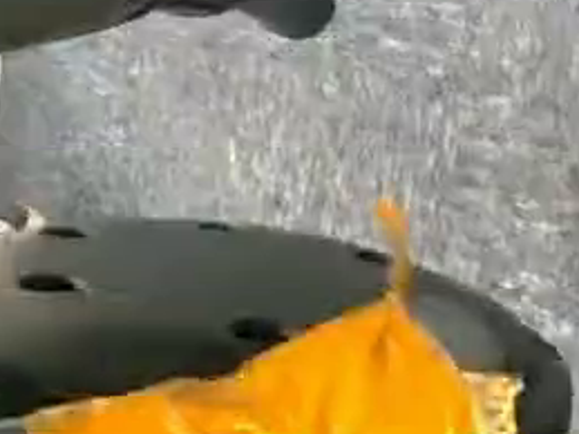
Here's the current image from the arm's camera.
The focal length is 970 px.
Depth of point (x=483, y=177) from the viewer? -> 0.506 m
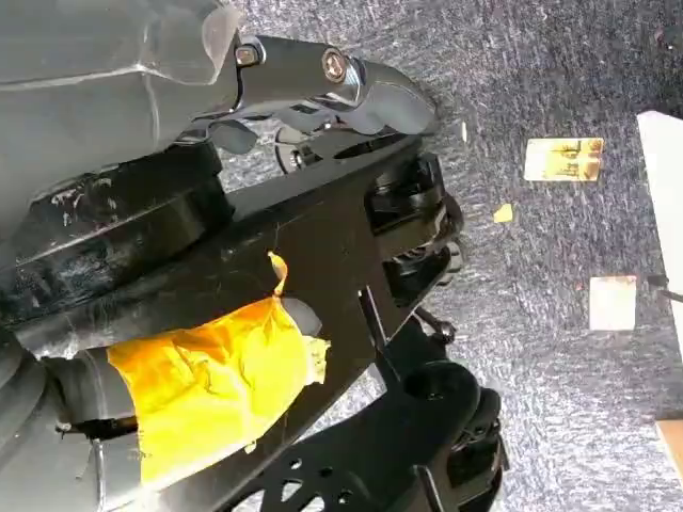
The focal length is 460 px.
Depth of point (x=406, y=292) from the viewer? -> 0.207 m
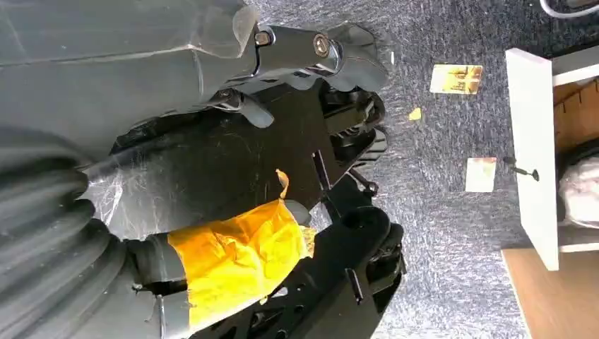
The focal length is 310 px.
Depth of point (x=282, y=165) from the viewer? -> 0.168 m
